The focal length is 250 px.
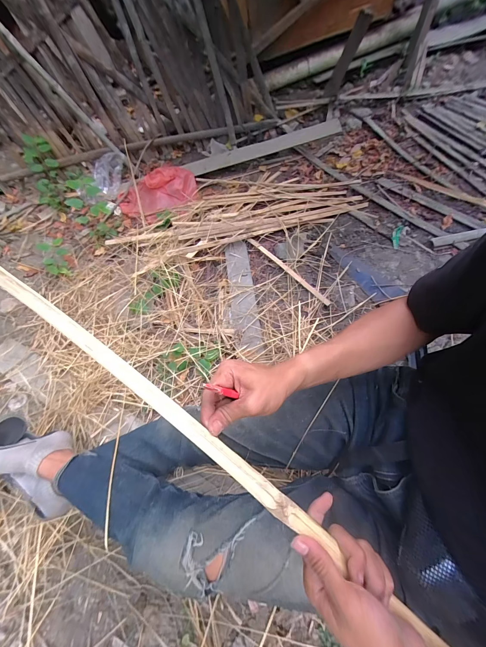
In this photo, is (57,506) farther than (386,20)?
No

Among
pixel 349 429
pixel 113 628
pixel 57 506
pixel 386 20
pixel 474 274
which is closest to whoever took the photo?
pixel 474 274

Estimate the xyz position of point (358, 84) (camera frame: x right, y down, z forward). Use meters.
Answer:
(0.647, -1.342, 1.432)

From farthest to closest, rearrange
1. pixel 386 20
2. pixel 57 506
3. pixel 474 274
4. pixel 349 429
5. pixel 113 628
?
pixel 386 20 → pixel 57 506 → pixel 113 628 → pixel 349 429 → pixel 474 274

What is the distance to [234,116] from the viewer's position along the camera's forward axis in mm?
1222

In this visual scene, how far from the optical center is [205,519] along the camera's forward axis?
0.416m

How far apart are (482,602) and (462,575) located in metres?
0.023

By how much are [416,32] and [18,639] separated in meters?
2.845

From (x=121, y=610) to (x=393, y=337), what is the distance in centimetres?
82.3

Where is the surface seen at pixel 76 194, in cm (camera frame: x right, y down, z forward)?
(-83.9, -64.8, 128.0)

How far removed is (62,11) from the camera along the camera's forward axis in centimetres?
87.8

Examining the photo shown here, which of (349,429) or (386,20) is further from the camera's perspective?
(386,20)

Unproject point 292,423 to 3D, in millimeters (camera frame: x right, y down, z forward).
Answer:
(91, 185, 471)

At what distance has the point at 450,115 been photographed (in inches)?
51.12

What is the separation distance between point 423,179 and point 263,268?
81.6 cm

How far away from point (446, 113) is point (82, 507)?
215.7 cm

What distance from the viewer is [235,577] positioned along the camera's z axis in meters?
0.372

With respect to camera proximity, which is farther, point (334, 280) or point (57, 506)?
point (334, 280)

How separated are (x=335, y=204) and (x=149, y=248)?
824mm

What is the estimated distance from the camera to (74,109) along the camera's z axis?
1.100 metres

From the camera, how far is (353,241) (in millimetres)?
1018

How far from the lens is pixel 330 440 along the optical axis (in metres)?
0.446

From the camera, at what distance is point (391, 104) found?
1.416 m
